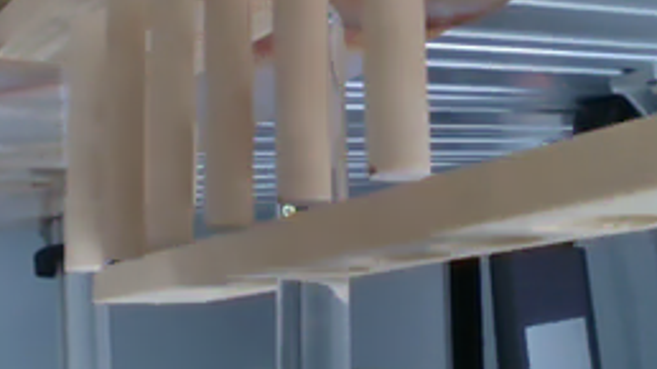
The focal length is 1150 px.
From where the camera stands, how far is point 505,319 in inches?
29.68

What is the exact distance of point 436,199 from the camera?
18.0cm

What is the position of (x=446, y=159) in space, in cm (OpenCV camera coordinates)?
(7.4, -1.6, 72.3)

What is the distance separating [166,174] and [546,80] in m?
0.302

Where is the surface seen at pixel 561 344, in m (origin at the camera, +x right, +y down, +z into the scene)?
(0.169, 0.115, 0.848)

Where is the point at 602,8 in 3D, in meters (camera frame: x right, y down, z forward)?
(0.094, -0.060, 0.392)

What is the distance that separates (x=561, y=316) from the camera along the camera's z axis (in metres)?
0.870

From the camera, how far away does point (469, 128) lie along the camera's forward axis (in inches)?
24.41

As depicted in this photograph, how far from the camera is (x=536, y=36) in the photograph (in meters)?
0.422

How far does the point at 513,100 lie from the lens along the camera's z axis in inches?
21.51

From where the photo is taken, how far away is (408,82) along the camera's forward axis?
0.169 m

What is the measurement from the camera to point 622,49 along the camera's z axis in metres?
0.460

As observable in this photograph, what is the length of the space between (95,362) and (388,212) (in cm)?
63.6

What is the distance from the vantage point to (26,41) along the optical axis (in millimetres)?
319
